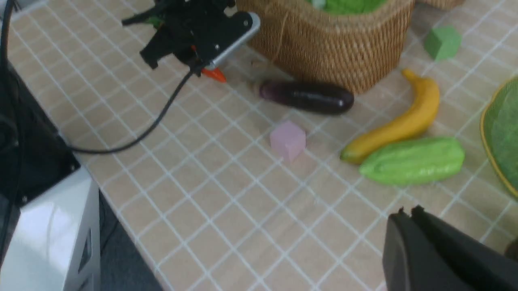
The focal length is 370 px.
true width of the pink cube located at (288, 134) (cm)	4.8
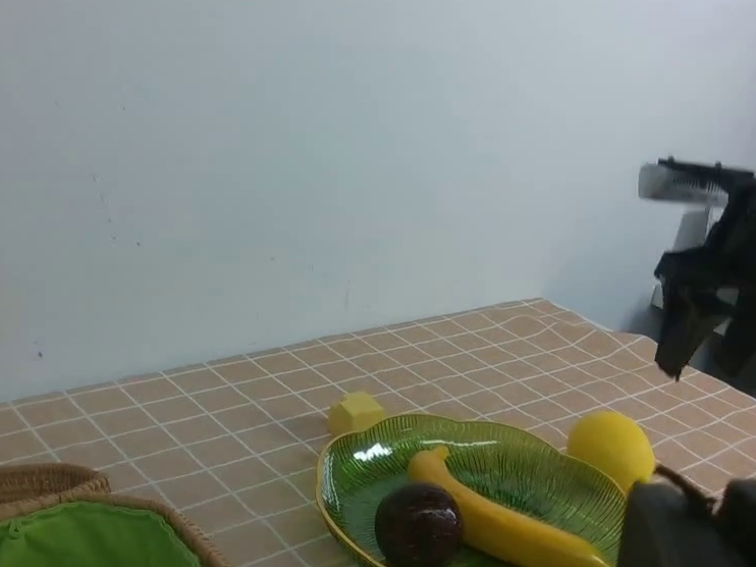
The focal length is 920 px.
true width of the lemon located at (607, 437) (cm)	7.3
